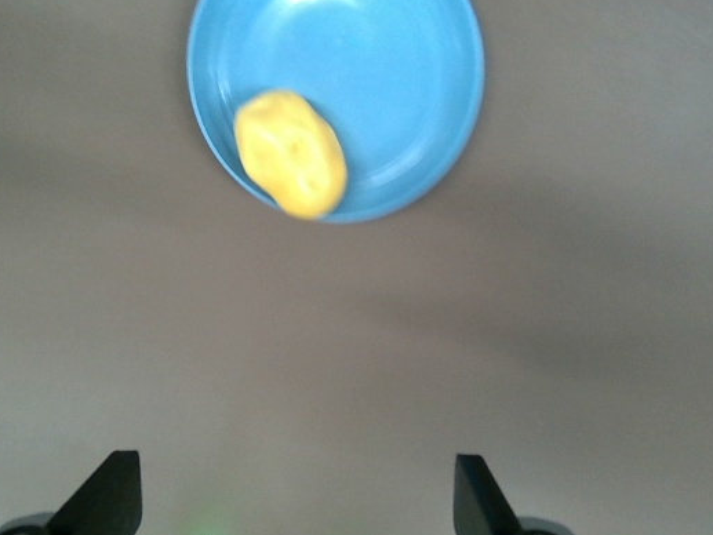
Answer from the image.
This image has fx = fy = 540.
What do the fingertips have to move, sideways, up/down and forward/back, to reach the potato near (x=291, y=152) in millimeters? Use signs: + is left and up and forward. 17, 115, 203
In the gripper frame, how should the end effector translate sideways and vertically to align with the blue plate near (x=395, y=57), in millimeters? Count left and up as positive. -53, 182
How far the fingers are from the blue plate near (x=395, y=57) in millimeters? 294
